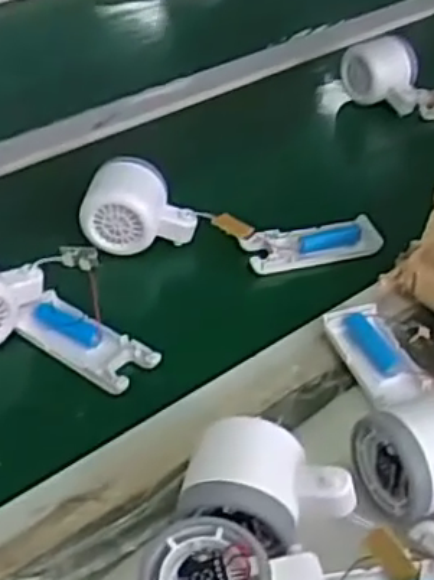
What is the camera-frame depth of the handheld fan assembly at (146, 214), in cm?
63.1
